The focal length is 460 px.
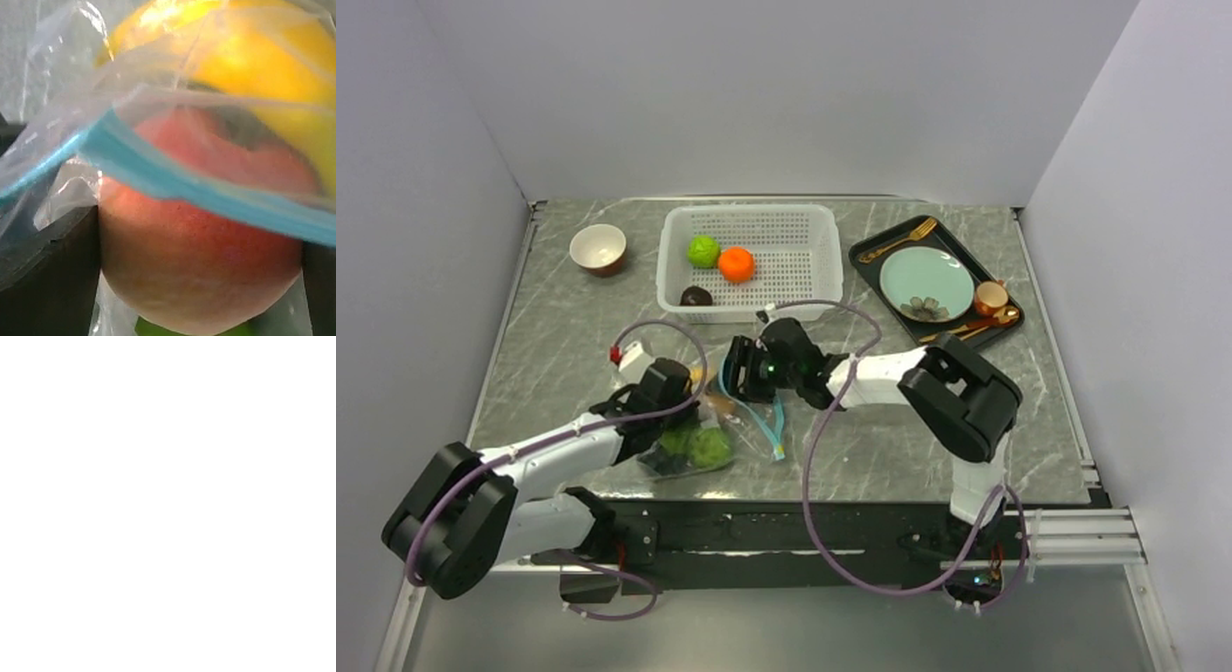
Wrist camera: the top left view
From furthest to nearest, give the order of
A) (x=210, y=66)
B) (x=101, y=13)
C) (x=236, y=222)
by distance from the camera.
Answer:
(x=101, y=13) → (x=210, y=66) → (x=236, y=222)

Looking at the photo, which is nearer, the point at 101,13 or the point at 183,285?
the point at 183,285

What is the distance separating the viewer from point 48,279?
0.102 meters

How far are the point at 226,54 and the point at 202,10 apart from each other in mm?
26

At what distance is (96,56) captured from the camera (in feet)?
0.926

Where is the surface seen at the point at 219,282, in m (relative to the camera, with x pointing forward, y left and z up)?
(0.123, -0.014, -0.031)

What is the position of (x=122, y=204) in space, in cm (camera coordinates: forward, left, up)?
(13.1, 1.2, -1.0)

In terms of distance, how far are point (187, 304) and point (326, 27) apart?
0.306ft

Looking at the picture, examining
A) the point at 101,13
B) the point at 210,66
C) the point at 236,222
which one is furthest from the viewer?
the point at 101,13

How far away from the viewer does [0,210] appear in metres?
0.174

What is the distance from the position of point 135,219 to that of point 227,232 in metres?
0.026

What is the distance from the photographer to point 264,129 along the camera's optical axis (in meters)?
0.130

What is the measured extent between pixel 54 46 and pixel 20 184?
0.202 metres

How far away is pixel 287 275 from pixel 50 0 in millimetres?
279

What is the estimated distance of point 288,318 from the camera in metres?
0.193

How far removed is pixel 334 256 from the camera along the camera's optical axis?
0.330ft

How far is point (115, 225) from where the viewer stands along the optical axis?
132 mm

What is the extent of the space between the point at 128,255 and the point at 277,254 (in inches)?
1.63

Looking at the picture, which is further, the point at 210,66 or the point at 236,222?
the point at 210,66

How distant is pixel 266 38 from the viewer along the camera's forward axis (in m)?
0.136

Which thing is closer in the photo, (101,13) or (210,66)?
(210,66)

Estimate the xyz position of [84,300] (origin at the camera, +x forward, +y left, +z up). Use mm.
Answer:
(128, 22, -36)

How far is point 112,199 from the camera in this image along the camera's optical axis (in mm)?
134
